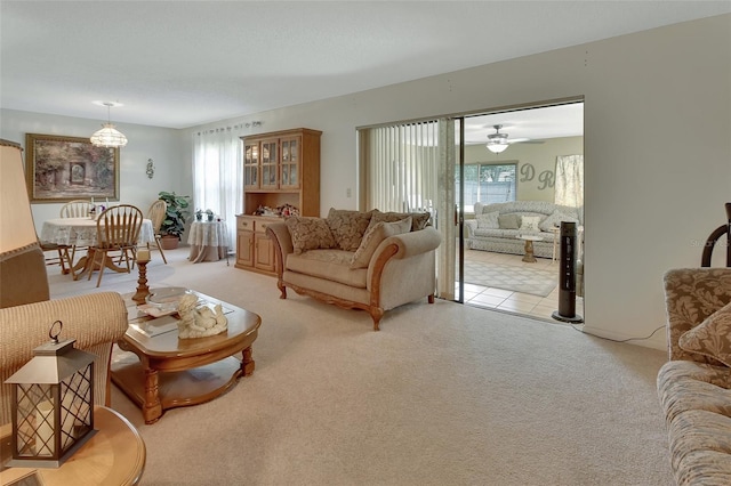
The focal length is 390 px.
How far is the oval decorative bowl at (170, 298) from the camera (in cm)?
272.6
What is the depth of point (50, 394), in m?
0.877
